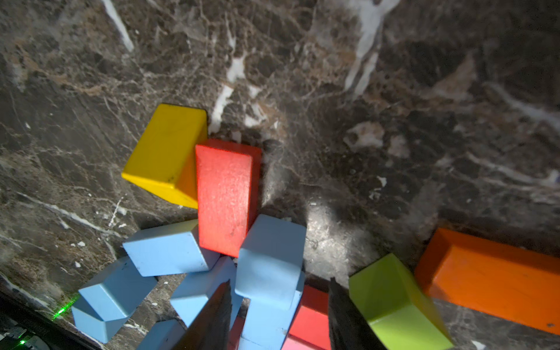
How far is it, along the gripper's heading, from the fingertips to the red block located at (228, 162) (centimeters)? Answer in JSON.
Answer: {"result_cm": 2.4}
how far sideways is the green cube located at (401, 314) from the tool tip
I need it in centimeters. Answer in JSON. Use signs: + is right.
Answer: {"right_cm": 5.2}
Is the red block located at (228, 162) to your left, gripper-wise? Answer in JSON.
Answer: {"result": true}
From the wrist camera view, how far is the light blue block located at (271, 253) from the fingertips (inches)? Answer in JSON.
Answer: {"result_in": 0.8}
